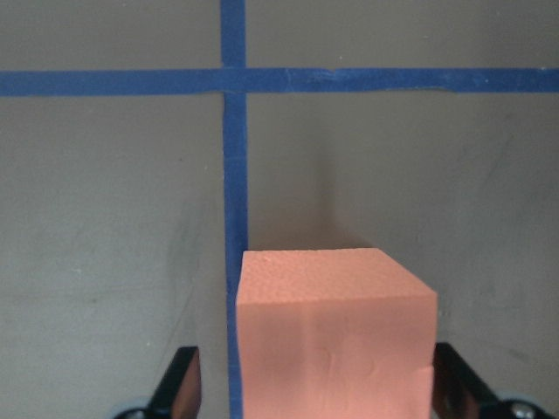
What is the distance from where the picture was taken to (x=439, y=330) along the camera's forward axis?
18.7 cm

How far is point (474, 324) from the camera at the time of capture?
0.613ft

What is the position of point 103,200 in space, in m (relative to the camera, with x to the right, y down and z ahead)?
(-0.075, -0.005, 0.172)

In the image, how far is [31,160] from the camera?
0.168 m

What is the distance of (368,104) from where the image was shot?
170 millimetres

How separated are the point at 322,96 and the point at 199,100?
5.1 cm

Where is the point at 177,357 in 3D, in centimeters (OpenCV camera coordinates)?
(-3.5, 5.0, 13.8)

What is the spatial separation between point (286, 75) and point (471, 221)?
0.103m

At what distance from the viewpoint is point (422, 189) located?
17.6 centimetres

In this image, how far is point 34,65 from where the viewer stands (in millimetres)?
162

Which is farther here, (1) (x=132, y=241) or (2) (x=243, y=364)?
(1) (x=132, y=241)

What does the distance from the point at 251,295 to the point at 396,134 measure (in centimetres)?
9.6

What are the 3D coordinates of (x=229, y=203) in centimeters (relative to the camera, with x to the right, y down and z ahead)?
(-2.2, -0.3, 17.4)

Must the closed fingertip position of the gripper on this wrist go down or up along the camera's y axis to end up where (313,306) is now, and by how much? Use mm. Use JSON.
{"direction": "up", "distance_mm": 30}

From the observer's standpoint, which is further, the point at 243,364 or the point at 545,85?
the point at 545,85

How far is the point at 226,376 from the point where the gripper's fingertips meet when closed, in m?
0.048

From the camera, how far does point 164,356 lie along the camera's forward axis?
183 mm

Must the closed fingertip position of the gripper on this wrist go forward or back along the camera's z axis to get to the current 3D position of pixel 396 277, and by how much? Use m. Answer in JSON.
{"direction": "back", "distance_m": 0.020}

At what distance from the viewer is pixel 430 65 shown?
0.168m

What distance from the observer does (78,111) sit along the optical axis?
6.52 inches

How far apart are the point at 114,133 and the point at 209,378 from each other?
116 mm

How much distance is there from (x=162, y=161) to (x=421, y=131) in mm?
110

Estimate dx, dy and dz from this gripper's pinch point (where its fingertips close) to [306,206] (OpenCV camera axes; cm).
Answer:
(-0.1, -6.0, 1.5)

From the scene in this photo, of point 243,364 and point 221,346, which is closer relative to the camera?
point 243,364

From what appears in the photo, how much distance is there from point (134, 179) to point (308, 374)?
0.349 ft
